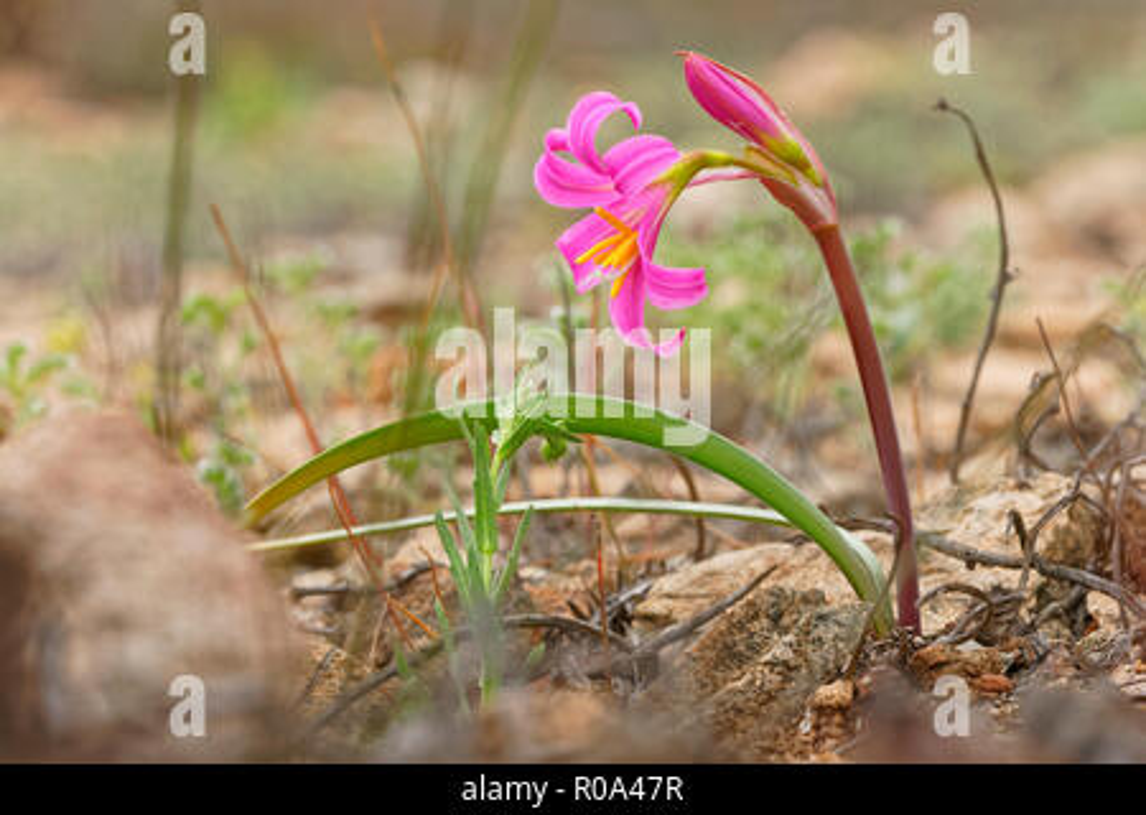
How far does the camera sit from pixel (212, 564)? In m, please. 0.354 metres
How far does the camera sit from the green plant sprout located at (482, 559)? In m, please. 0.393 metres
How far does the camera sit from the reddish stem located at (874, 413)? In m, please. 0.417 metres
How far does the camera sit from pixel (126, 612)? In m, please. 0.347 metres
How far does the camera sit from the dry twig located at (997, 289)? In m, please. 0.516 metres
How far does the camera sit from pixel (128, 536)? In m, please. 0.356 metres
